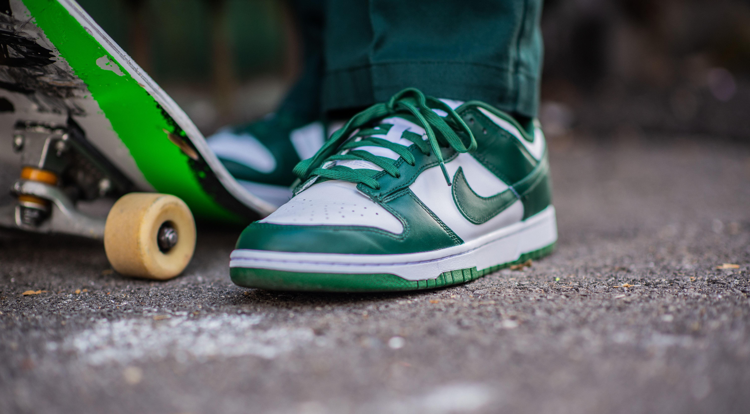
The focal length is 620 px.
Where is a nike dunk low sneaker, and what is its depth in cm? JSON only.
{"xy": [407, 203], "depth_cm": 46.4}
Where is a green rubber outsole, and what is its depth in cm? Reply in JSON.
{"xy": [362, 279], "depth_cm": 42.8}
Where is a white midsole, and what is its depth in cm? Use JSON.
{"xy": [416, 262], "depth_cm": 45.1}
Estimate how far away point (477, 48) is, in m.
0.536
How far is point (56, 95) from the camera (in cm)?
51.4
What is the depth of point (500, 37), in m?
0.537
